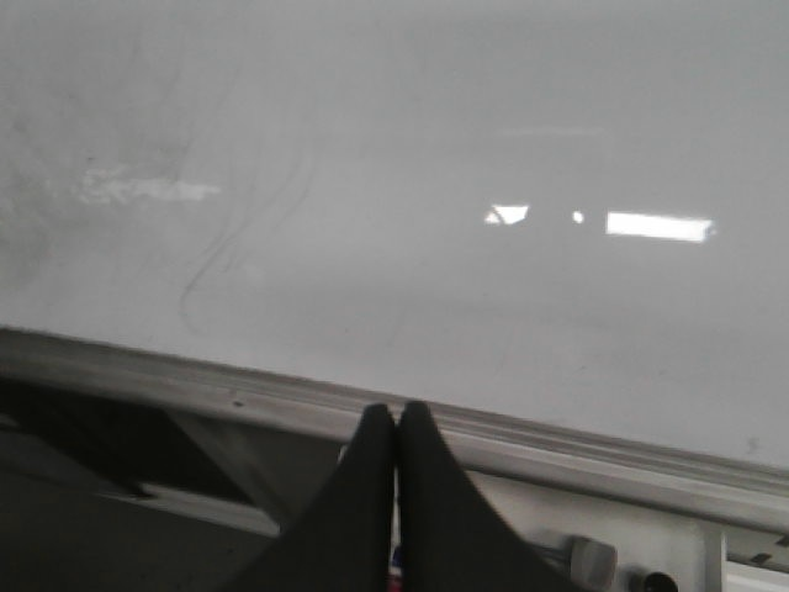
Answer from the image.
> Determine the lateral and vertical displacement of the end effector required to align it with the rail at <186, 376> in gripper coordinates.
left 7.7 centimeters and down 3.9 centimeters
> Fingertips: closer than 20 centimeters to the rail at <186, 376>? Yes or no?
yes
